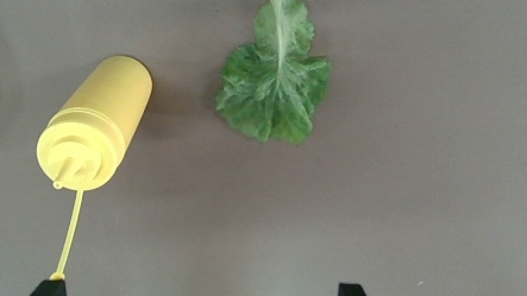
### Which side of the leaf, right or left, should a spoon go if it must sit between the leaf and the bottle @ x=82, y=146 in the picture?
Left.

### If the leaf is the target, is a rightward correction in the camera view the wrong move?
No.

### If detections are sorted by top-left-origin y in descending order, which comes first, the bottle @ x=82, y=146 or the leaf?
The bottle.

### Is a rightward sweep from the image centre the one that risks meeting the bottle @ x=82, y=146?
No.

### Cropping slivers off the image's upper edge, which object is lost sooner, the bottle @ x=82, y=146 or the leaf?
The leaf.

